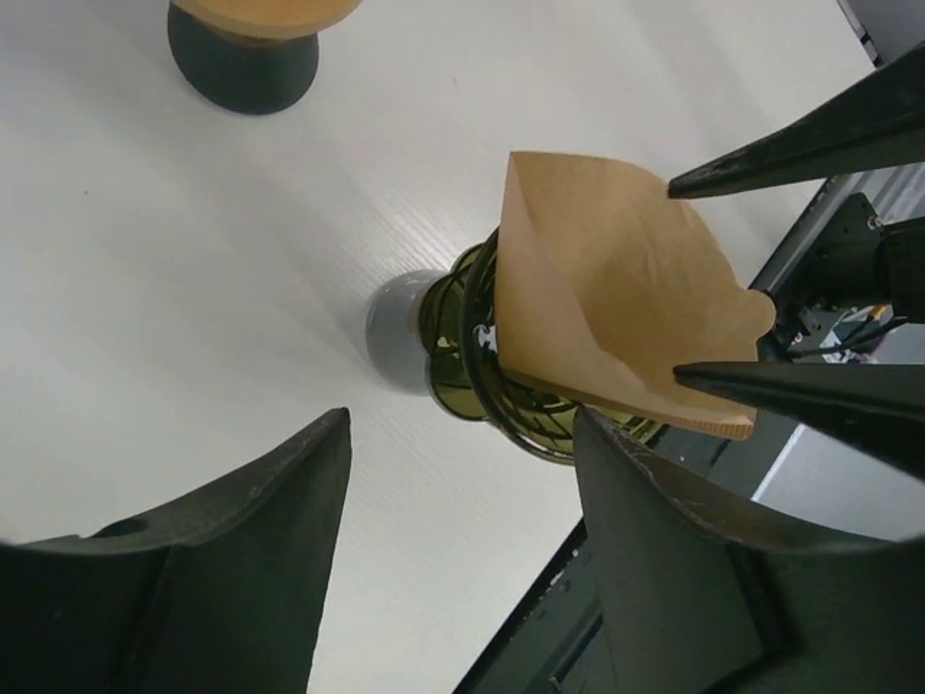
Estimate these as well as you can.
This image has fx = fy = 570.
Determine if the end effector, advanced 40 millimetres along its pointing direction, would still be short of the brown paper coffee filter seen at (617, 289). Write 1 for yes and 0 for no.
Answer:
1
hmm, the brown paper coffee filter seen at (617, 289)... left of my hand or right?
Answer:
right
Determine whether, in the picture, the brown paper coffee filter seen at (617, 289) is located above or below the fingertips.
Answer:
above
